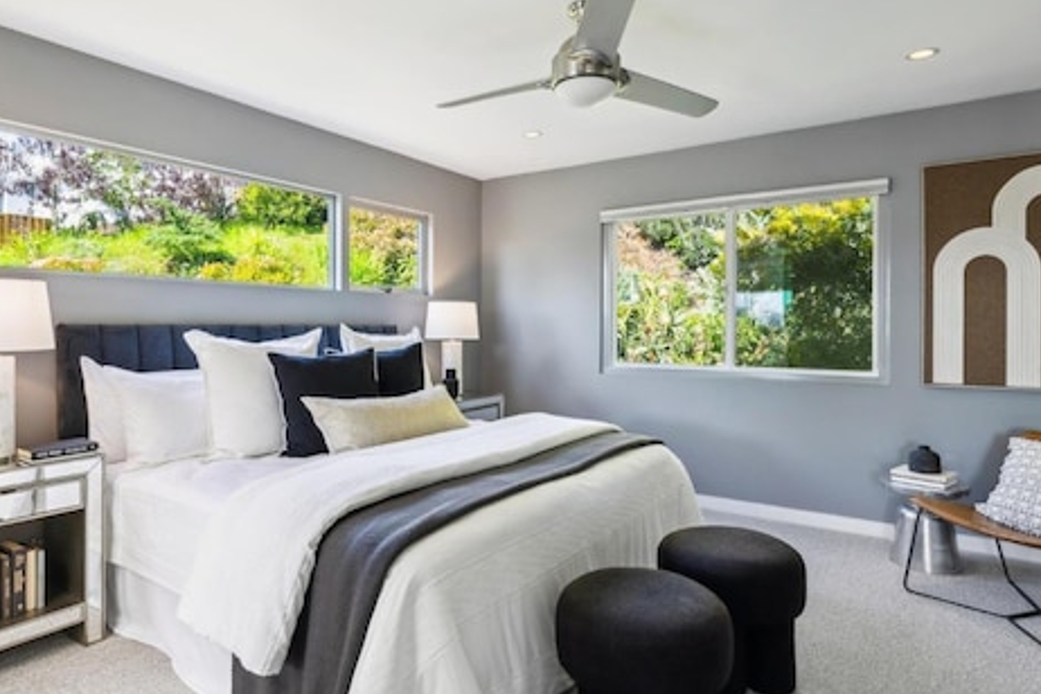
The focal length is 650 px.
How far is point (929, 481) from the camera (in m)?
3.537
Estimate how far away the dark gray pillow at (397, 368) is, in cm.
356.6
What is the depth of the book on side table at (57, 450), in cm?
256.6
